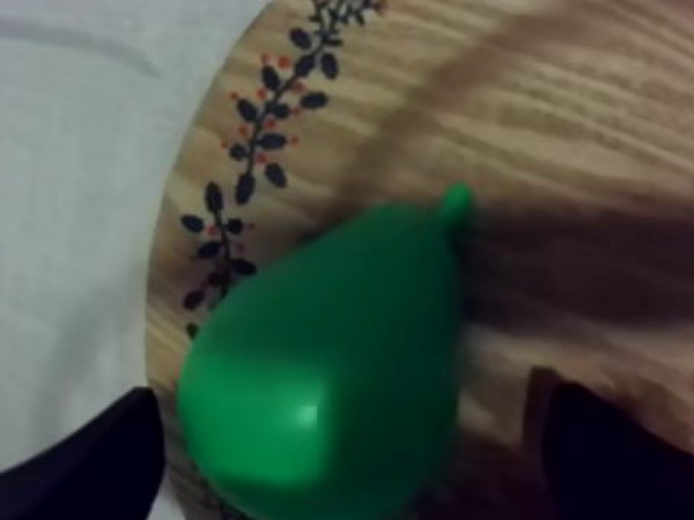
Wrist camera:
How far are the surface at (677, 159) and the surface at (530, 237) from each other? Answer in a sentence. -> The direct distance between the surface at (677, 159) and the surface at (530, 237) works out to 2.1 inches.
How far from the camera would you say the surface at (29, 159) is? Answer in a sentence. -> The range from the camera to the surface at (29, 159) is 9.3 inches.
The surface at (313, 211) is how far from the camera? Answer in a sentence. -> Seen from the camera, the surface at (313, 211) lies at a depth of 7.1 inches.
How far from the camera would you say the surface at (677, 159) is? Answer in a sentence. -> Seen from the camera, the surface at (677, 159) lies at a depth of 6.1 inches.
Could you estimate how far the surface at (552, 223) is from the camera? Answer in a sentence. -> Relative to the camera, the surface at (552, 223) sits at a depth of 6.6 inches.
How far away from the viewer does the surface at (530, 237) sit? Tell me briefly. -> The depth of the surface at (530, 237) is 6.7 inches.
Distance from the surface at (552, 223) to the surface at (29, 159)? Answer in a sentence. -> The segment joining the surface at (29, 159) and the surface at (552, 223) has a length of 8.6 inches.
